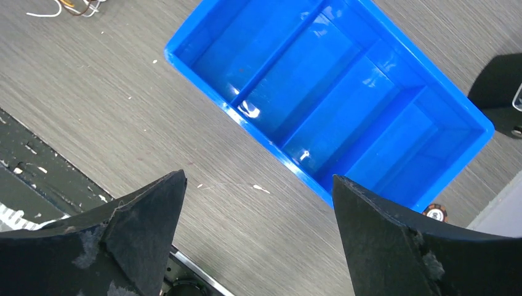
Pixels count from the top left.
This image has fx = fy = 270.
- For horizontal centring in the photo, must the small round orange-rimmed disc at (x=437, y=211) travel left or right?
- Left.
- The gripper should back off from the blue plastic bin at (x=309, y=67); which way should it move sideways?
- Left.
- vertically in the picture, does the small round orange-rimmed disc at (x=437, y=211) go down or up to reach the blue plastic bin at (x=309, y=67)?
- Up.
